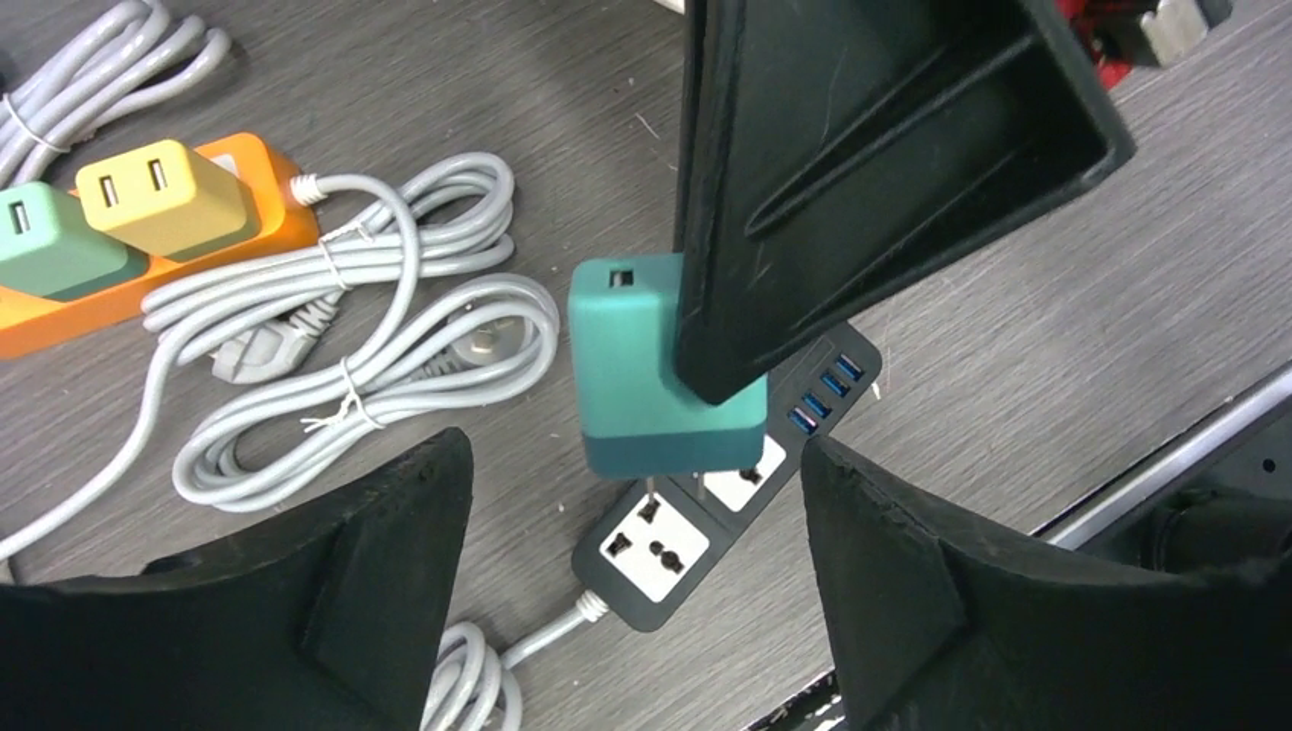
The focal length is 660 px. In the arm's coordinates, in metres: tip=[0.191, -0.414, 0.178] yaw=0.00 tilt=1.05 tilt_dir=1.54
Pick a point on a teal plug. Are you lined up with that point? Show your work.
Teal plug: at (657, 433)
Where the gripper would land if it went straight down: (634, 448)
Gap right in the picture ≈ 0.005 m
Gap up in the picture ≈ 0.003 m
Picture right, in the arm's axes = (cos(yaw), sin(yaw)) = (cos(0.00), sin(0.00)) = (1.000, 0.000)
Picture up, in the arm's axes = (-sin(yaw), cos(yaw)) = (0.000, 1.000)
Move = gap right × picture right + gap up × picture up = 0.005 × (1.000, 0.000) + 0.003 × (0.000, 1.000) = (0.005, 0.003) m
Target = tip + move = (0.191, -0.414) + (0.005, 0.003) = (0.196, -0.411) m
Distance to move = √(0.005² + 0.003²) = 0.006 m
Lined up (within 0.02 m)? 0.006 < 0.02, so yes
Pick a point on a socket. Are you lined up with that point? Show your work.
Socket: at (710, 506)
Where the gripper would land if it went straight down: (634, 448)
Gap right in the picture ≈ 0.038 m
Gap up in the picture ≈ -0.017 m
Picture right, in the arm's axes = (cos(yaw), sin(yaw)) = (cos(0.00), sin(0.00)) = (1.000, 0.000)
Picture up, in the arm's axes = (-sin(yaw), cos(yaw)) = (0.000, 1.000)
Move = gap right × picture right + gap up × picture up = 0.038 × (1.000, 0.000) + (-0.017) × (0.000, 1.000) = (0.038, -0.017) m
Target = tip + move = (0.191, -0.414) + (0.038, -0.017) = (0.229, -0.431) m
Distance to move = √(0.038² + (-0.017)²) = 0.042 m
Lined up (within 0.02 m)? 0.042 ≥ 0.02, so no
